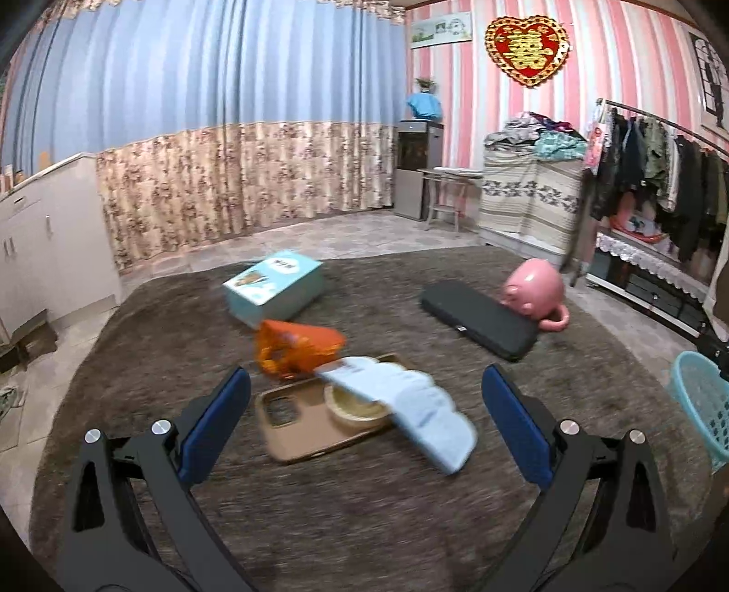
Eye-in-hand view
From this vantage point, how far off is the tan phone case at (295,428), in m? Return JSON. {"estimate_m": 0.21}
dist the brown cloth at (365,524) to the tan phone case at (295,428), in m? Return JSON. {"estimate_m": 0.10}
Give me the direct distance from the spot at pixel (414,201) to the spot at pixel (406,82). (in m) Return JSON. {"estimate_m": 1.44}
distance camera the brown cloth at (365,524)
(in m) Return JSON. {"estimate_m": 0.14}
